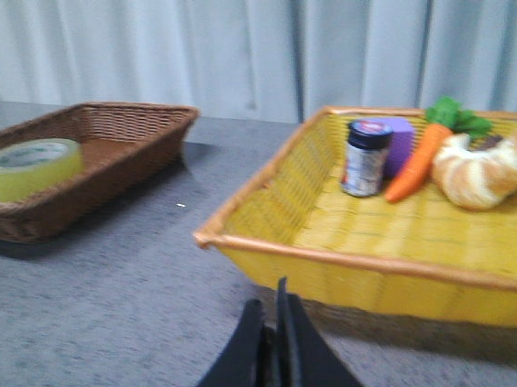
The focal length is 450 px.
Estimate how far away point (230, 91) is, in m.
0.843
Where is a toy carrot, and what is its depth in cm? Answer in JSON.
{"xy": [446, 119], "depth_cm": 57.0}
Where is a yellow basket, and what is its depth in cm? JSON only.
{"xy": [310, 220], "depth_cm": 47.8}
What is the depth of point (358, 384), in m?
0.075
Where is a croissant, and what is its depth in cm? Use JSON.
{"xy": [475, 178], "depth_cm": 45.5}
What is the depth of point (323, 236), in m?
0.445
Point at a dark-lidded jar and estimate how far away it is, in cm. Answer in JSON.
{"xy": [369, 136], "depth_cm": 47.9}
